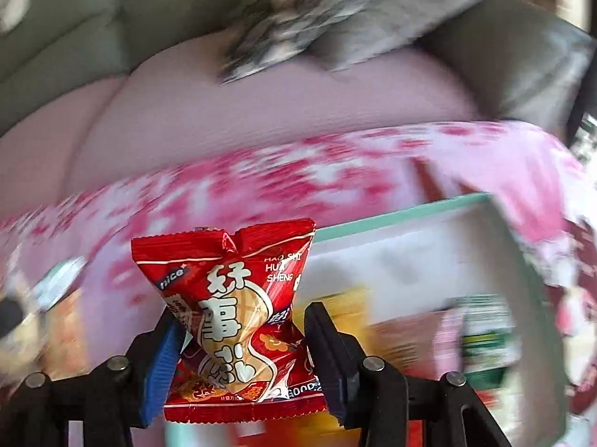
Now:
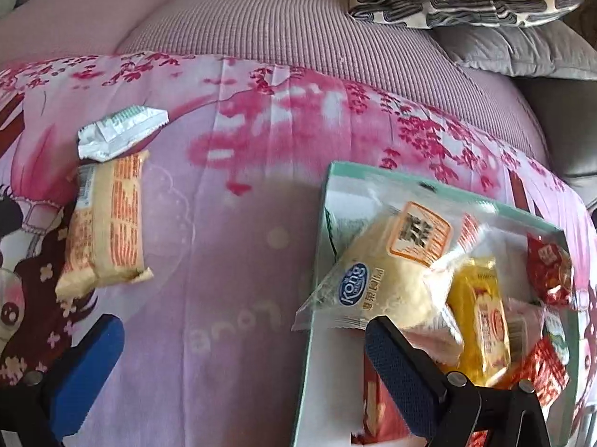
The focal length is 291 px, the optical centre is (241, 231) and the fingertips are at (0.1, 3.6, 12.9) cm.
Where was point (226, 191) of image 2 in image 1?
[129, 304]
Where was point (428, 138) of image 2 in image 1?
[295, 181]
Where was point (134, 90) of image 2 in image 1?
[67, 238]
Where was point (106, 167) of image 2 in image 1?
[51, 313]
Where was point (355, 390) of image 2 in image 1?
[226, 436]
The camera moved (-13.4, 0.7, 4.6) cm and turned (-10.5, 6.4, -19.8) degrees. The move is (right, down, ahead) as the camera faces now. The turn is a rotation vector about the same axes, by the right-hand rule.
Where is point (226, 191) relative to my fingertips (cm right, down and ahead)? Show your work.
In image 1: (129, 304)
Lens distortion: too large to triangulate
Estimated depth ≈ 20.1 cm
Right of the camera = (x - centre x) × depth / focal length = (226 - 241) × 20.1 / 291 = -1.0 cm
Down from the camera = (y - centre y) × depth / focal length = (191 - 231) × 20.1 / 291 = -2.8 cm
Offset = (right, down, depth) - fingertips = (-1.0, -2.8, 20.1) - (0.1, 3.6, 12.9) = (-1.1, -6.4, 7.2) cm
Between the fingers? no
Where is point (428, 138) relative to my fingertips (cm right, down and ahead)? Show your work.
In image 1: (295, 181)
Lens distortion: too large to triangulate
Estimated depth ≈ 22.8 cm
Right of the camera ≈ 18.0 cm
Down from the camera ≈ -9.0 cm
Offset = (right, down, depth) - fingertips = (18.0, -9.0, 22.8) - (0.1, 3.6, 12.9) = (17.9, -12.6, 9.9) cm
Between the fingers? no
